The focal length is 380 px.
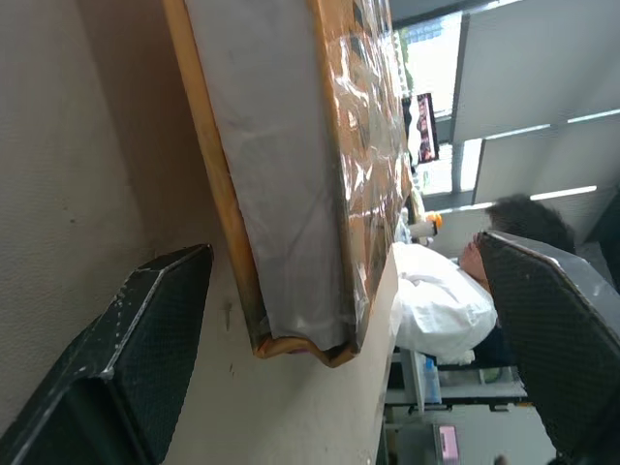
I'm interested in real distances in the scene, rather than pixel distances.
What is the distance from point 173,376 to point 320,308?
0.03 m

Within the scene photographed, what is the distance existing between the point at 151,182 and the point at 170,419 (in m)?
0.05

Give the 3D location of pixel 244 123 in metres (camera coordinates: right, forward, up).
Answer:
(-0.014, 0.080, 0.023)

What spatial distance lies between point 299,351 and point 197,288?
0.03 meters

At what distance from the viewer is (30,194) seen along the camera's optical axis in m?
0.07

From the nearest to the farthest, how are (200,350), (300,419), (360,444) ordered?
(200,350)
(300,419)
(360,444)

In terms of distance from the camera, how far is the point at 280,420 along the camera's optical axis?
136 mm

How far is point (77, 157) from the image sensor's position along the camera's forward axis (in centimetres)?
7.5

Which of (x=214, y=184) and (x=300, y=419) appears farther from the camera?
(x=300, y=419)

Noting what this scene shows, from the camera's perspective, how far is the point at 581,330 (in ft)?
0.20

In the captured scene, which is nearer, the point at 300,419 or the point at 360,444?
the point at 300,419

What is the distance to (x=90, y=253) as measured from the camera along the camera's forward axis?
0.07 metres

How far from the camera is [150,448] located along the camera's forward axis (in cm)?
6.4

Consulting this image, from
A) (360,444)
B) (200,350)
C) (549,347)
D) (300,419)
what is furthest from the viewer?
(360,444)

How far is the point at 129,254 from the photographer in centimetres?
8.1

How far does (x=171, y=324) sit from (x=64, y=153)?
0.128 ft

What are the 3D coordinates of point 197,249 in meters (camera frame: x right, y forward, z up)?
(-0.027, 0.091, -0.004)

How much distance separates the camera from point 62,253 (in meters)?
0.07

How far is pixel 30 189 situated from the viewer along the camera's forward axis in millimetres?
65

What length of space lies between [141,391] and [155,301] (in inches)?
0.61

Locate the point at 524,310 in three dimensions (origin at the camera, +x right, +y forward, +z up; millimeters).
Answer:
(44, 78, -16)

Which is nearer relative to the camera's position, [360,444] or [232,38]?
[232,38]

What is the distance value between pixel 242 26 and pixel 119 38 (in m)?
0.04
